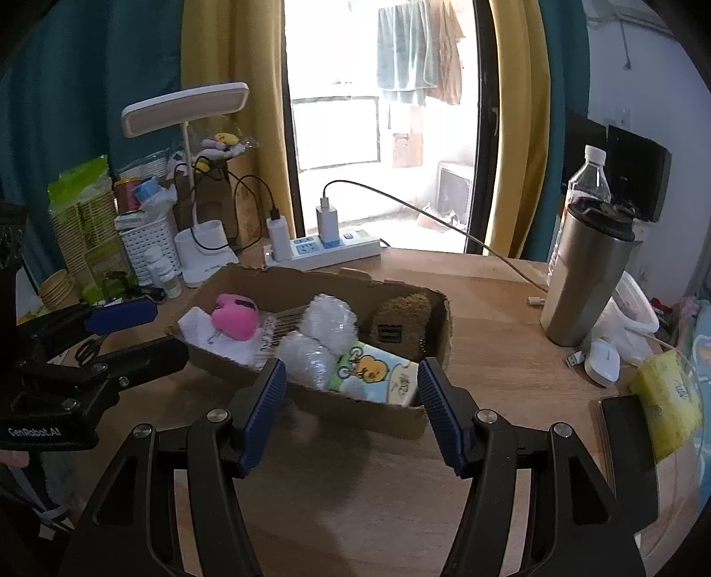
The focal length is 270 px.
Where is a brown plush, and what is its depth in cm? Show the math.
Location: (401, 319)
Endpoints: (372, 319), (425, 328)
Size in pixels = sqrt((425 - 372)**2 + (328 - 319)**2) = 54 px
Real size ~ 5.1 cm
Distance from the camera = focal length * real size / size in pixels = 270 * 5.1 / 54 = 25.5 cm
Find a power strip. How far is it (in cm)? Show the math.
Location: (309, 253)
Endpoints: (264, 262), (379, 239)
Size in pixels = sqrt((379 - 264)**2 + (262 - 239)**2) = 117 px
Real size ~ 19.0 cm
Distance from the camera = focal length * real size / size in pixels = 270 * 19.0 / 117 = 43.8 cm
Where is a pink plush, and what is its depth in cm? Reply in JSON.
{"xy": [235, 315], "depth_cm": 27.9}
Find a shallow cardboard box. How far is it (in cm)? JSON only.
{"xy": [277, 289], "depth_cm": 31.6}
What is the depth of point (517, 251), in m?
0.904
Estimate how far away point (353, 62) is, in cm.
132.4
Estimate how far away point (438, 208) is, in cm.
199.6
